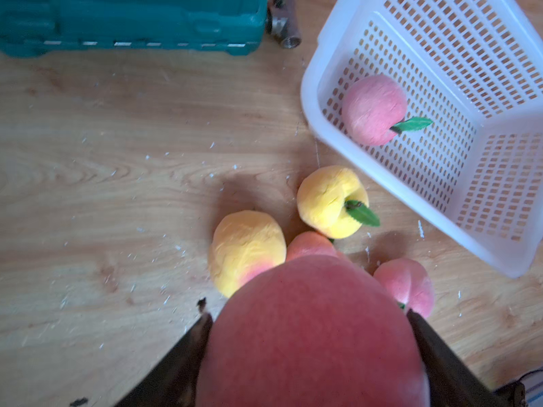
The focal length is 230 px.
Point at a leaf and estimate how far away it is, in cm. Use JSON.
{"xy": [359, 211], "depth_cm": 23.5}
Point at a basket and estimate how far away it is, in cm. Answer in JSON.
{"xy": [476, 171], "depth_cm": 37.9}
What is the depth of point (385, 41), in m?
0.319
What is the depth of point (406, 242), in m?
0.352
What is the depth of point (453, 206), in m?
0.373
